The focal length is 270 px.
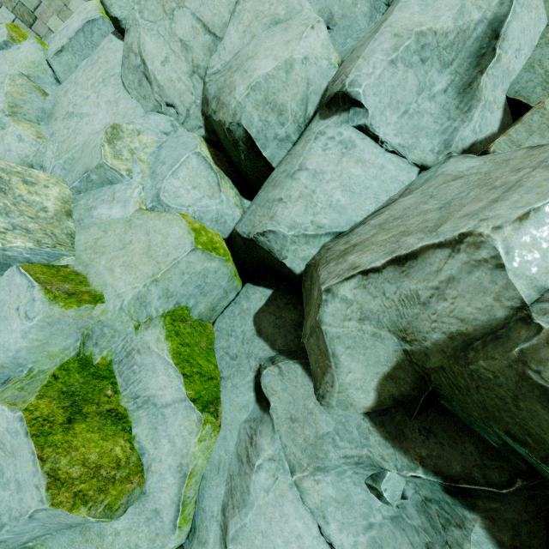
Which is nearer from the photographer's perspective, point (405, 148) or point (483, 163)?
point (483, 163)

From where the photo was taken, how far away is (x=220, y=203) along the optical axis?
4.26m

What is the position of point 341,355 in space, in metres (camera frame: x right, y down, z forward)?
(0.55, 0.67, 2.26)

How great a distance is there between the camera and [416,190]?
2.64 meters

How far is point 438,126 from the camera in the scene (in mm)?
2934

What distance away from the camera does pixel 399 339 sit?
1.97m

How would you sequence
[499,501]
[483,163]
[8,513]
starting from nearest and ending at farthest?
1. [499,501]
2. [483,163]
3. [8,513]

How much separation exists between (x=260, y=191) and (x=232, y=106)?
107 cm

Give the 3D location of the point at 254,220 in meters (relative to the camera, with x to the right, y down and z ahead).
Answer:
(-0.26, -0.71, 3.58)

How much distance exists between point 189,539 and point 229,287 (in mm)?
2924

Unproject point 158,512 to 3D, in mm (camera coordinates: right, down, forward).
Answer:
(-1265, 2590, 2986)

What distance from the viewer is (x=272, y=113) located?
349cm

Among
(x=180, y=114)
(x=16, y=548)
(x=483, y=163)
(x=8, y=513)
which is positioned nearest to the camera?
(x=483, y=163)

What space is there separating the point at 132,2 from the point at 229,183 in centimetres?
432

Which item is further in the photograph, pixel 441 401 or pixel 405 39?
pixel 405 39

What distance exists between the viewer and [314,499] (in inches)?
93.5

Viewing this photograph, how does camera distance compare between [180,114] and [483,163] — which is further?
[180,114]

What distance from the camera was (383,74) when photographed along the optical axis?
2781 mm

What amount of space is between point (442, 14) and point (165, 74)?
14.1ft

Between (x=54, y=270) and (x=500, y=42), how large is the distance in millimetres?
5265

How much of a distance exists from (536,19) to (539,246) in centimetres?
281

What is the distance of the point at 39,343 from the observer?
2984 mm

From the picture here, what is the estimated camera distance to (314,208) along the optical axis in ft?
10.0
